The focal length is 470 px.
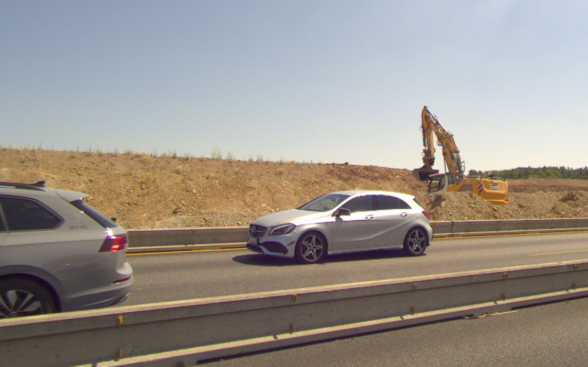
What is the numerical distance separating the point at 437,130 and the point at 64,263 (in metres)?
31.5

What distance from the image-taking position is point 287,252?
10193 mm

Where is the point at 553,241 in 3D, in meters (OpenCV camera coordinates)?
(7.47, 1.60, 12.97)

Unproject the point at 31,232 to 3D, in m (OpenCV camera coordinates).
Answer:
(-2.34, 0.42, 4.42)

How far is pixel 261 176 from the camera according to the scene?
42.7 m

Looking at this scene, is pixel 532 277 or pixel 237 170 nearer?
pixel 532 277

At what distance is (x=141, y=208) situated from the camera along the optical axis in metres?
5.05

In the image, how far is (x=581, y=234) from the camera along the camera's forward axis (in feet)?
48.9

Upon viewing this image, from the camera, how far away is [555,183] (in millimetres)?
61902

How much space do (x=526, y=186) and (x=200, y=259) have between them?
62.1 metres

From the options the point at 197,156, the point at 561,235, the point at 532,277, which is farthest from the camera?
the point at 197,156

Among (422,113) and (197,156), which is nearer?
(422,113)

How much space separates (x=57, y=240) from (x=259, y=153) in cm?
4148

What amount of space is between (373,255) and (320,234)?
132cm

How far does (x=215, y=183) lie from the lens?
39.6m

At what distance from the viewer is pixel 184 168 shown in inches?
1588

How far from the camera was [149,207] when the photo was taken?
5.11 metres

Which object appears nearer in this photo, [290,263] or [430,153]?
[290,263]

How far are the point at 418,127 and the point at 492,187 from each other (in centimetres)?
820

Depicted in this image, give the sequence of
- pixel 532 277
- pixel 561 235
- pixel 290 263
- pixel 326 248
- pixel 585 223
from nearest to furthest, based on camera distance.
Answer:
pixel 532 277 < pixel 290 263 < pixel 326 248 < pixel 561 235 < pixel 585 223

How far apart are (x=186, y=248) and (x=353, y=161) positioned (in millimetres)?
45438

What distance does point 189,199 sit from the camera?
36.7 meters

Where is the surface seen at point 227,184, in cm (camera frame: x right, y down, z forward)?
(-549, 4, 4008)
